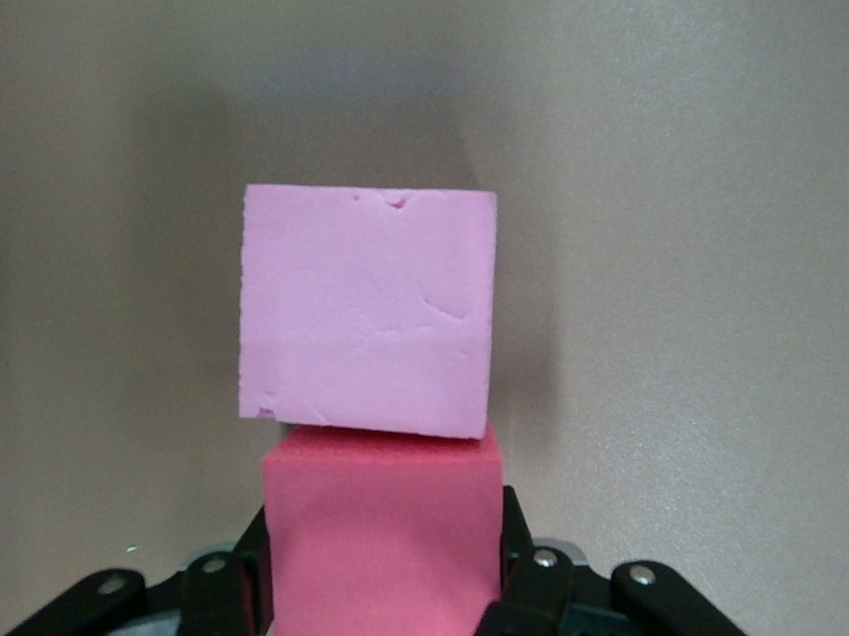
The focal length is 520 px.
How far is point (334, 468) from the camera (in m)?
0.126
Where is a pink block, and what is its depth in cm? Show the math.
Position in the image: (366, 284)
Opposite edges: (242, 306), (491, 315)
Apparent size = √((491 − 242)² + (315 − 306)²) = 249 px
Physical size ≈ 6.3 cm
Depth = focal length × physical size ÷ apparent size = 520 × 6.3 ÷ 249 = 13.2 cm
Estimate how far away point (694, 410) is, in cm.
17.2
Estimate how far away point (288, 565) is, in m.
0.128
